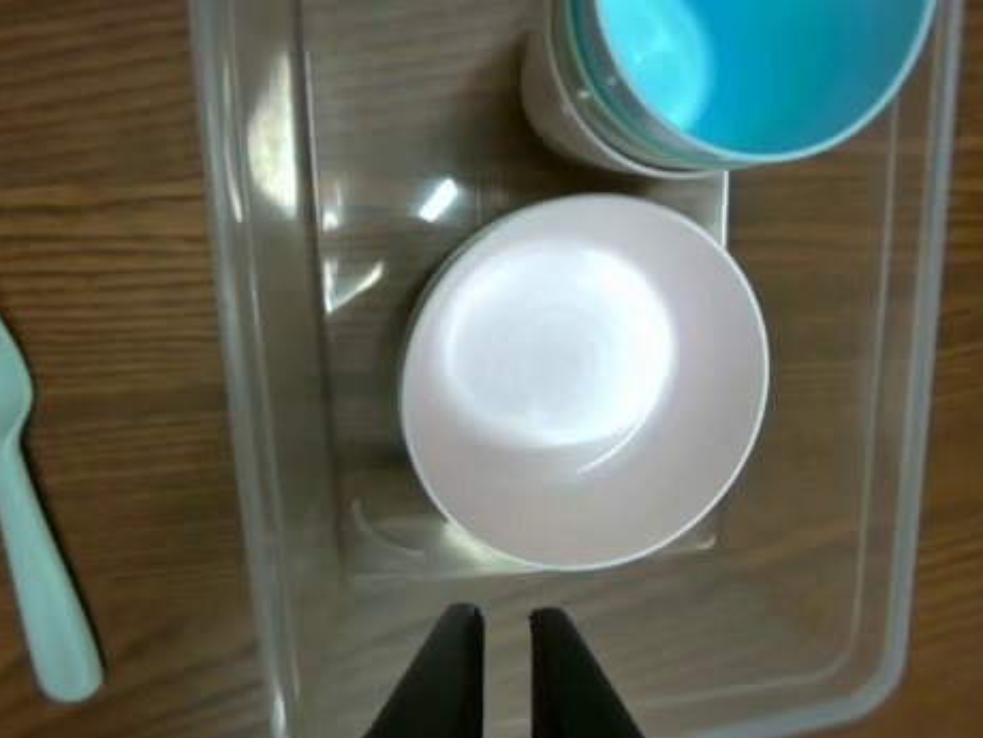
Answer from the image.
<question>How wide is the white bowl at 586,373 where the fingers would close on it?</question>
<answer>About 11.8 centimetres.</answer>
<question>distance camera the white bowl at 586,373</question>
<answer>It's 25.6 centimetres away.</answer>
